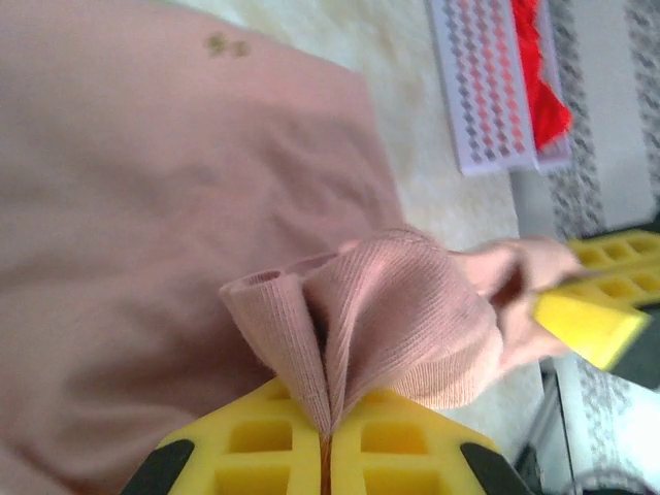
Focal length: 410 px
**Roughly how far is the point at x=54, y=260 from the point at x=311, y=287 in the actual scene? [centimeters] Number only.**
11.9

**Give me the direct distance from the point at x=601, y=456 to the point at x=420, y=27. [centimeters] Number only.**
75.0

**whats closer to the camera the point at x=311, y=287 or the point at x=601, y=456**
point at x=311, y=287

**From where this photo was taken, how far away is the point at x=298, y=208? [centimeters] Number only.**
25.3

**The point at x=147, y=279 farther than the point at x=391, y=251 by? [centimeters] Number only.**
9.3

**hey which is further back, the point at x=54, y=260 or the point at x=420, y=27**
point at x=420, y=27

